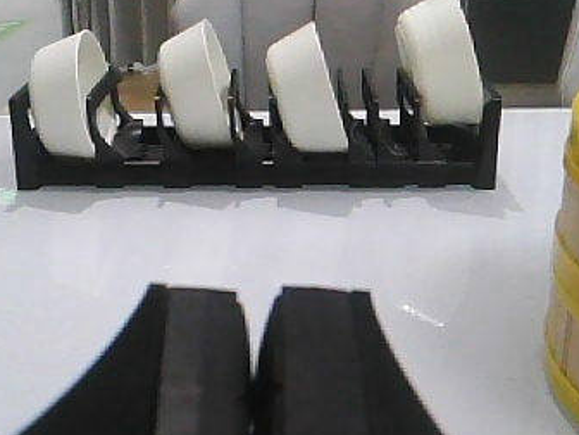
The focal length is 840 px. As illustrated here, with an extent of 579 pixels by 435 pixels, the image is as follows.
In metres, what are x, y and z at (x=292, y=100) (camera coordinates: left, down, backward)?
(-0.002, -0.095, -0.683)

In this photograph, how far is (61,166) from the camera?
71.0 cm

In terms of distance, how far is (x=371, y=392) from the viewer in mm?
95

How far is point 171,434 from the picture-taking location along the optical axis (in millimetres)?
87

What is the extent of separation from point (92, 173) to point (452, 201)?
301 mm

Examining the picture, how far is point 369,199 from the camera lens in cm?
69.8

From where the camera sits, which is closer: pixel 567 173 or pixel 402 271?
pixel 567 173

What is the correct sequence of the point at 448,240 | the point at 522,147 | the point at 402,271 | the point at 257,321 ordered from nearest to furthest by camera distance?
the point at 257,321 < the point at 402,271 < the point at 448,240 < the point at 522,147

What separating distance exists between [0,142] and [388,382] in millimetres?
795

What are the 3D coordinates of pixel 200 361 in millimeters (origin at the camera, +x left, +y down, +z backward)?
(10, 17, -99)

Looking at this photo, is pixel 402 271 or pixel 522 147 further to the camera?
pixel 522 147

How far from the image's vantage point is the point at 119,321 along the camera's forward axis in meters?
0.52

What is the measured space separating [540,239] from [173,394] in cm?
57.1

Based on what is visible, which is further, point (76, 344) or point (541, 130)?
point (541, 130)

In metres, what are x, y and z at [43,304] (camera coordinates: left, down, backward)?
(0.156, 0.055, -0.538)

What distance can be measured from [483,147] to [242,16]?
3.021 feet

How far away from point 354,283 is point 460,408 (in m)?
0.14

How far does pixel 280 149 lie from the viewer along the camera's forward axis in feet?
2.34

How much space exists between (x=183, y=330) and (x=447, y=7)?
632mm

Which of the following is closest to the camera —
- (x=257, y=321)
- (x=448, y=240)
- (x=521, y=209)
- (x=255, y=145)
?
(x=257, y=321)

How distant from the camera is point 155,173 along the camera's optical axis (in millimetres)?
710

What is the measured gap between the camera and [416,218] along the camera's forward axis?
663 mm

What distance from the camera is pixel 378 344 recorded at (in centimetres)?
10.5
